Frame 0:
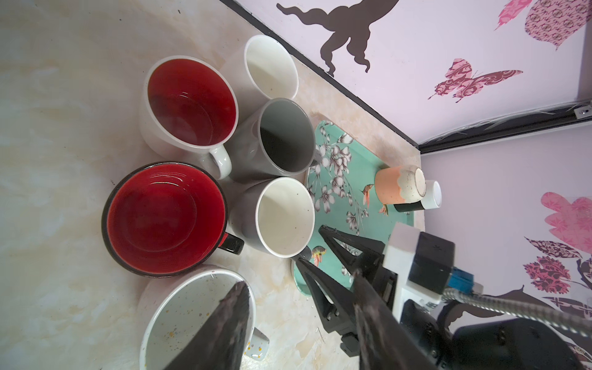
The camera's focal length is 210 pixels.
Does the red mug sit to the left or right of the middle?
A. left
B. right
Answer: A.
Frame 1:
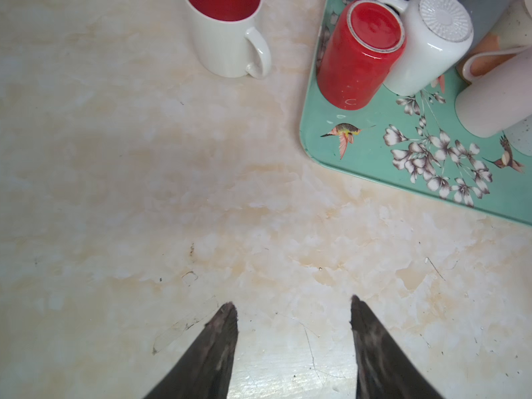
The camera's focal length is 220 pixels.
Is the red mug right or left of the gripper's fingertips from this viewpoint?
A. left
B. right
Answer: B.
